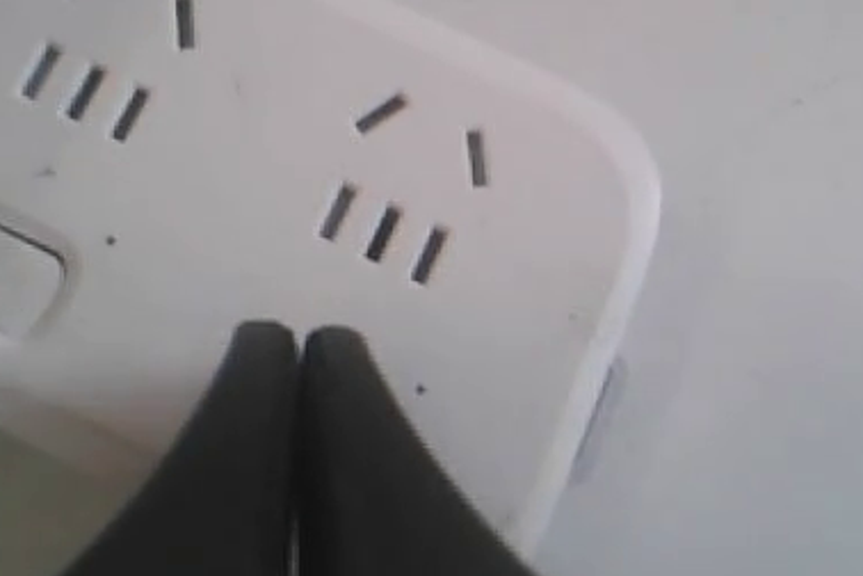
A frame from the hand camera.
Determine the displacement, expressed in the gripper frame, that brings the fingertips to the strip @ (131,113). [cm] A rough figure will do.
Answer: 2 centimetres to the left / 3 centimetres up / 3 centimetres forward
